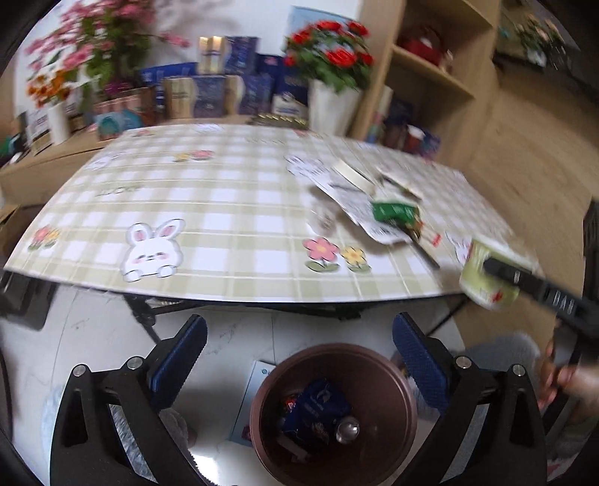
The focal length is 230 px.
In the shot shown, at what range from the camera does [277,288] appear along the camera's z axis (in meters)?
0.221

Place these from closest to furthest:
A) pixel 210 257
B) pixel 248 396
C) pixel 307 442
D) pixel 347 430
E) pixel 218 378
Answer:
pixel 210 257, pixel 307 442, pixel 347 430, pixel 248 396, pixel 218 378

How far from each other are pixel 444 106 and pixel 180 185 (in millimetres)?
1047

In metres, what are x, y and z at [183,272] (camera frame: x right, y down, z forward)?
(-0.115, 0.024, 0.211)

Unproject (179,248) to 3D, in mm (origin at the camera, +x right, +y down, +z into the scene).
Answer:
(-130, 0, 231)

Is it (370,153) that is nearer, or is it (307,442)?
(307,442)

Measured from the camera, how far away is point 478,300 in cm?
16.4

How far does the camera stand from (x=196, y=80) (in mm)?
590

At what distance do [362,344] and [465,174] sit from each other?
83.1 centimetres

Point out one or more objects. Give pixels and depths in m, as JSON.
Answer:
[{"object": "table", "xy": [232, 209], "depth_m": 0.294}, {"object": "bin", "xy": [333, 415], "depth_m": 0.398}]

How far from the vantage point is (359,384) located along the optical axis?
0.385m

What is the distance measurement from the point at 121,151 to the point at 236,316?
588 mm

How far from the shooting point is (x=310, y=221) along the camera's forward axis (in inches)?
12.06

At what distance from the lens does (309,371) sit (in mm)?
384

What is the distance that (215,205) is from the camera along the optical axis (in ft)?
0.964

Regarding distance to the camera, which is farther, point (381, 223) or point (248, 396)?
point (248, 396)

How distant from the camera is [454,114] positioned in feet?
2.186

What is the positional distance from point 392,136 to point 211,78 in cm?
69.1
